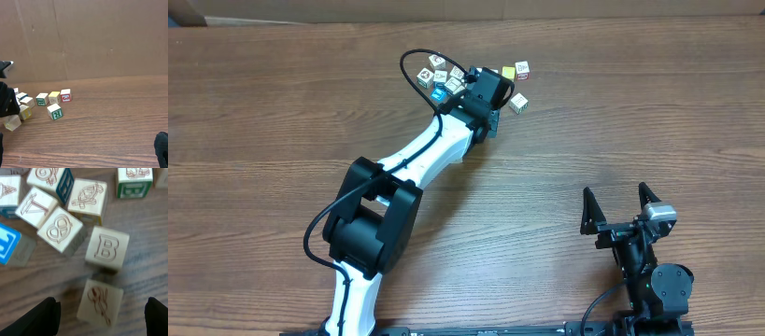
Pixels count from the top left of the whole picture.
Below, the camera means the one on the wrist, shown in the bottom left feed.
[request] The gripper needs to line up with the bright blue cube located at column 0, row 242; what side-to-side move does that take (m)? Answer in JSON. Count right as positive.
[reply] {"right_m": -0.083}
[request] The gripper needs to line up with the brown engraving located at column 100, row 301; what side-to-side move does that take (m)? Answer in JSON. Use signs: + is right.
[reply] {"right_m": 0.003}
[request] Forward distance along the gripper's axis, fingertips to the bright blue cube located at column 0, row 242 (m)? Answer in JSON.
[reply] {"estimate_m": 0.049}
[request] on the wrist cam picture how far up or down is the bright blue cube located at column 0, row 242 from where the fingers aim
(Unit: m) Answer in JSON. Positive means up.
[reply] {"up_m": 0.023}
[request] Forward gap along the gripper's axis between gripper tips and the brown engraving located at column 100, row 301 (m)? Answer in JSON.
[reply] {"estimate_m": 0.018}
